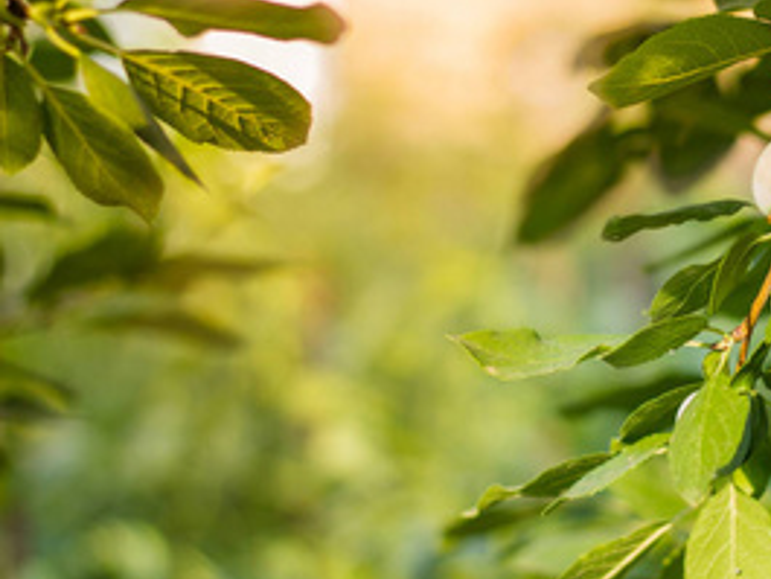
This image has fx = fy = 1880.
### Please tell me the depth of the dark green leaves at (237, 16) as seen from the camera. In cm, please.
63.4 cm

### Guess how far the green leaf at (690, 56) is from the lens. In cm, please.
60.2 cm

